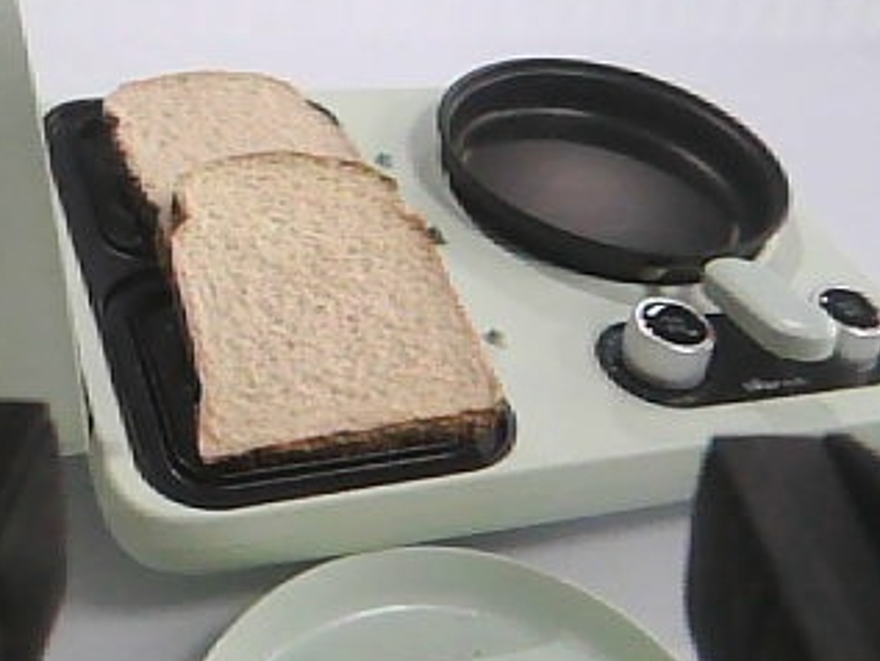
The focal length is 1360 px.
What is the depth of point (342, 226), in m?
0.525
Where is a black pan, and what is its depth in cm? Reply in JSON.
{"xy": [601, 168], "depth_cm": 65.5}
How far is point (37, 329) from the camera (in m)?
0.361
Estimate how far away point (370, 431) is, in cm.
46.0
